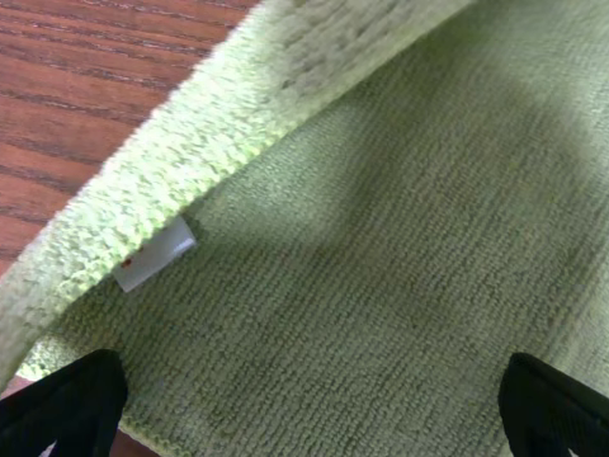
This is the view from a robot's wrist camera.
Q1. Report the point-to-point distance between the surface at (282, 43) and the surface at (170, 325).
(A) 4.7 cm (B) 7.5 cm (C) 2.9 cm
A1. B

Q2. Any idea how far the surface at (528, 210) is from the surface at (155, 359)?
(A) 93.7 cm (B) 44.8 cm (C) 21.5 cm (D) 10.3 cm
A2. D

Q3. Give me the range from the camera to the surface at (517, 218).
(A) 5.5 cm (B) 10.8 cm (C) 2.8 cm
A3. B

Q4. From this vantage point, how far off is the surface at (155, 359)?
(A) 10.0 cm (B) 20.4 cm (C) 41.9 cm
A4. A

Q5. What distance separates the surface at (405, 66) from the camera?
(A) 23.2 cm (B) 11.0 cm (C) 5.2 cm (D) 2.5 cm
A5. B

